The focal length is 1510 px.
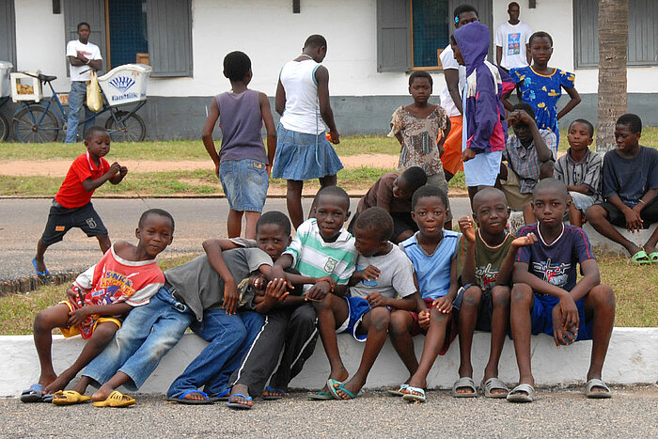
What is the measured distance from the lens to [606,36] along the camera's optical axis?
1484cm

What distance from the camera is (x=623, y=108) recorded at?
49.6 feet

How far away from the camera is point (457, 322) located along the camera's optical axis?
8.14 meters

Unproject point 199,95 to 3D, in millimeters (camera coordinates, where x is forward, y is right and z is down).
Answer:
(27873, -2390, -2294)

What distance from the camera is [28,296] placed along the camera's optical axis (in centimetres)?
1139

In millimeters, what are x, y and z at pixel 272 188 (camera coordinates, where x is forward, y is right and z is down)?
(19974, -753, -411)

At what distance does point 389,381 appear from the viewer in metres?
8.25

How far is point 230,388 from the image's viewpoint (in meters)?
7.75

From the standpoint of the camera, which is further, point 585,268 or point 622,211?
point 622,211

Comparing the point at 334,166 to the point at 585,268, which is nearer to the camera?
the point at 585,268

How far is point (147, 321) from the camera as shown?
8.09m

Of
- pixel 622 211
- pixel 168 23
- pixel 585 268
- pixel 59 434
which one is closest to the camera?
pixel 59 434

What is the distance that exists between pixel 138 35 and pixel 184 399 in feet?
70.2

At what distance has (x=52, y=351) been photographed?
8198 mm

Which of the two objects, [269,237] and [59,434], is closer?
[59,434]

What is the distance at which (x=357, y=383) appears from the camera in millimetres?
7808

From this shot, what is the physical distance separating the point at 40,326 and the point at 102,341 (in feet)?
1.08

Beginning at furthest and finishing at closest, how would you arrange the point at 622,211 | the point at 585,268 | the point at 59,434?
1. the point at 622,211
2. the point at 585,268
3. the point at 59,434

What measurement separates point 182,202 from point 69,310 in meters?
10.9

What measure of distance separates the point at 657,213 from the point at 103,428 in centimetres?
658

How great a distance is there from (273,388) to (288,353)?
0.21m

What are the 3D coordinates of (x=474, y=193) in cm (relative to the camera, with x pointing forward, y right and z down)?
(1212, 117, -21)

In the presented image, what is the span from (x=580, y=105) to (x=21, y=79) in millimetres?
10143
